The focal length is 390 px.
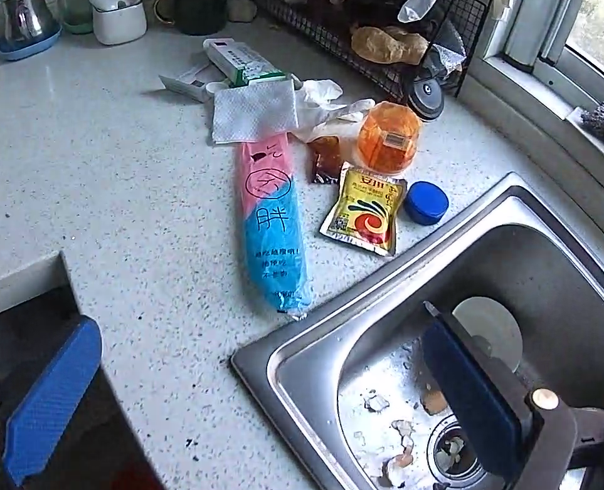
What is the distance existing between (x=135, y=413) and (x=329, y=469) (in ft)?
0.46

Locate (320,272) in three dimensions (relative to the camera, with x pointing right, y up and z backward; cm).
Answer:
(1.6, -2.4, -32.4)

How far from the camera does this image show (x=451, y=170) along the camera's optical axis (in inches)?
17.16

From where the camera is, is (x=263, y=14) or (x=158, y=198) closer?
(x=158, y=198)

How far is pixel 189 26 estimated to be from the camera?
1.718 ft

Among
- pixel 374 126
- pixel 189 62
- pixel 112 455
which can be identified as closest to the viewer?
pixel 374 126

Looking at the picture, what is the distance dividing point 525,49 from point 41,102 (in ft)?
2.37

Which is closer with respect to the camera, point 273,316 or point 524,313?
point 273,316

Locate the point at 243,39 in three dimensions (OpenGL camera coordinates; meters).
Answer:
(-0.090, 0.329, -0.543)

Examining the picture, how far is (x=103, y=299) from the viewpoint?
0.27 metres

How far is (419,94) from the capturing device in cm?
45.5

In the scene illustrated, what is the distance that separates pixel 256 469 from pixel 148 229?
8.60 inches

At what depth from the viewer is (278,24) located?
1.938ft

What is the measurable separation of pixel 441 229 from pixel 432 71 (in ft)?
0.72

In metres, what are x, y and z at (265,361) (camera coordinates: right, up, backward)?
(-0.025, -0.085, -0.268)

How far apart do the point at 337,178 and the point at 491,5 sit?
1.098 feet

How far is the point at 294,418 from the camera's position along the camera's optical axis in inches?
9.83

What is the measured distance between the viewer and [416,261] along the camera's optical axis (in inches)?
13.63

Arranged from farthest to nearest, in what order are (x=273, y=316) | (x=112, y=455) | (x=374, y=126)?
(x=112, y=455) → (x=374, y=126) → (x=273, y=316)

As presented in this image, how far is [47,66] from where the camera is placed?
0.44m

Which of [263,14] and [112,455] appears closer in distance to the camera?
[263,14]

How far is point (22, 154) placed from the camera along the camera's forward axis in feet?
1.11

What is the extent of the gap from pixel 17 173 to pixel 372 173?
15.28 inches
